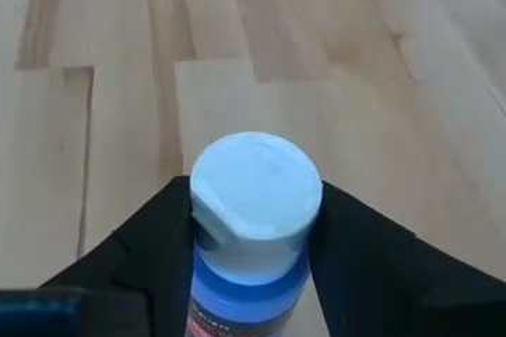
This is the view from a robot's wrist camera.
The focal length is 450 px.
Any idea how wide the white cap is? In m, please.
0.025
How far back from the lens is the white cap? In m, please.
0.093
